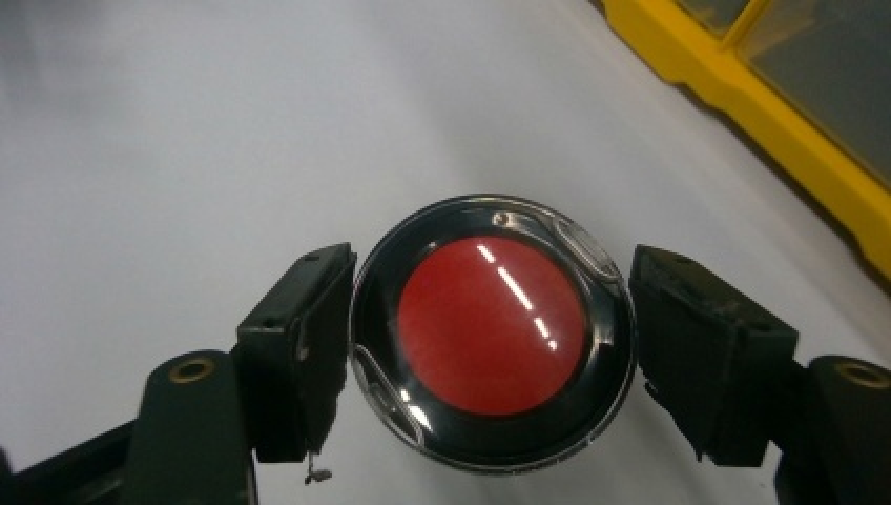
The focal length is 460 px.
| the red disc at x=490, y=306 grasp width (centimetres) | 3.3 |
